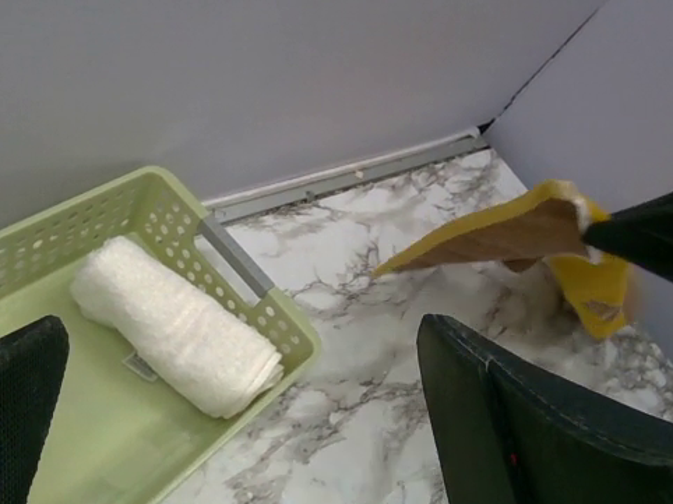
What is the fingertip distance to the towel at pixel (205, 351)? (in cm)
30.4 centimeters.

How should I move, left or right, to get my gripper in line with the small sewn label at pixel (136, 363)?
Left.

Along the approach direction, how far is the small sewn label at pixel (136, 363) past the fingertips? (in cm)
16.2 centimeters.

